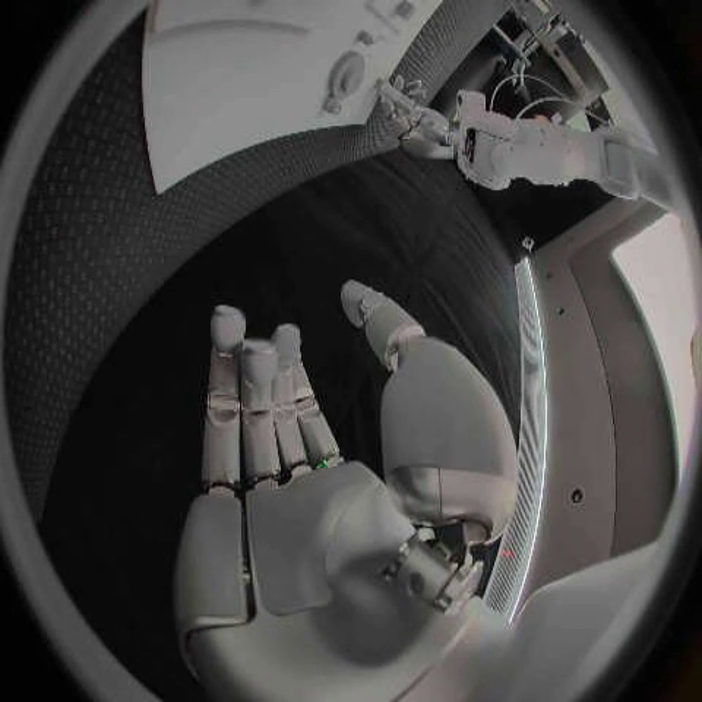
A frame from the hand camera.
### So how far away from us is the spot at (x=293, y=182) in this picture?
The distance from the camera to the spot at (x=293, y=182) is 307 mm.

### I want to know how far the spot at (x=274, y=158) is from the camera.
From where the picture was taken, the spot at (x=274, y=158) is about 220 mm away.

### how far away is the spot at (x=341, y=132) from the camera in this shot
The range from the camera to the spot at (x=341, y=132) is 290 mm.

